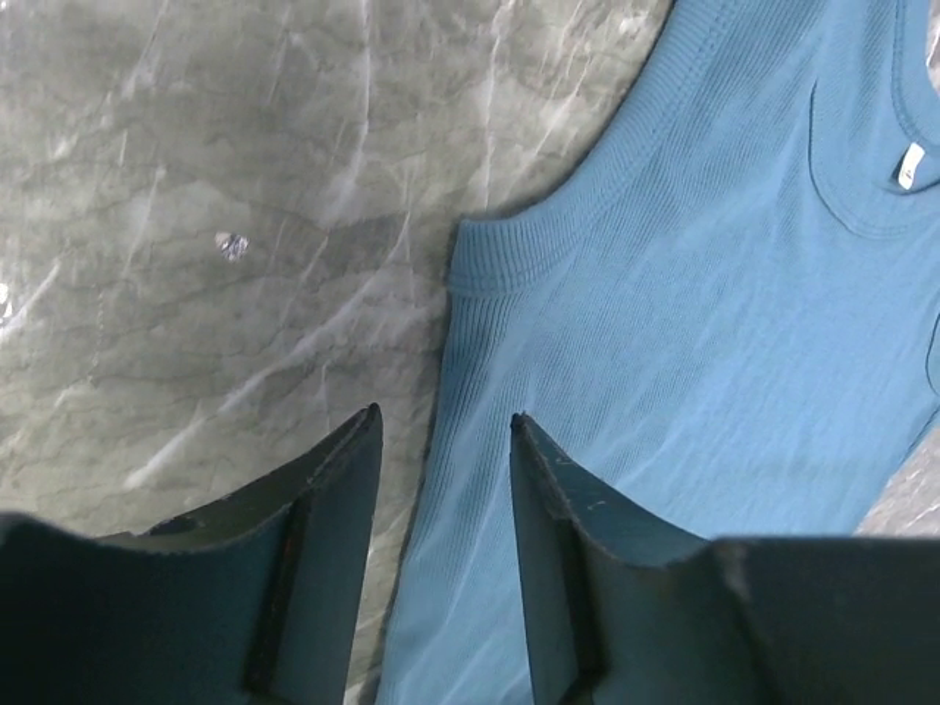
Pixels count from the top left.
Side of the blue cloth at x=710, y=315 with respect to the end effector: left or right?
=> right
Would a 50 mm advance of the TCP along its approach vector fall short of the blue cloth?
=> yes
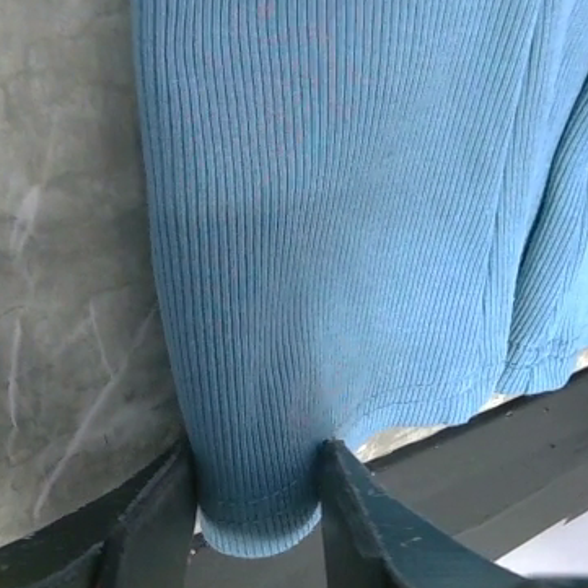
Side of the blue cloth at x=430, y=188 with respect to the end effector: left or right?
=> right
Would a 20 mm advance of the TCP along its approach vector fall short of the blue cloth?
=> yes
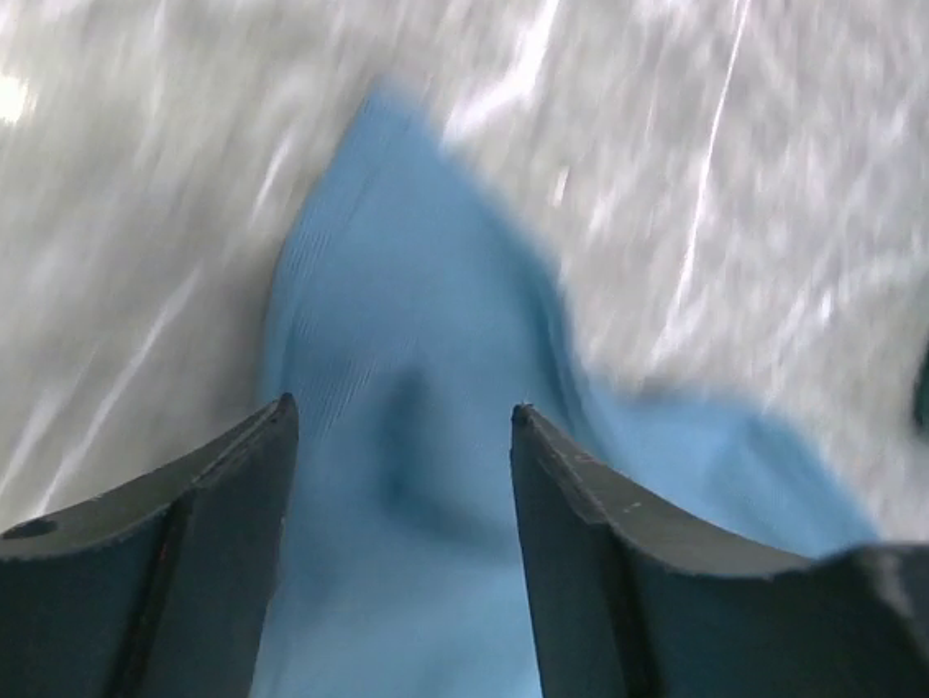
Would a 200 mm advance of the TCP along its approach vector fall short of the blue cloth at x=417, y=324?
=> no
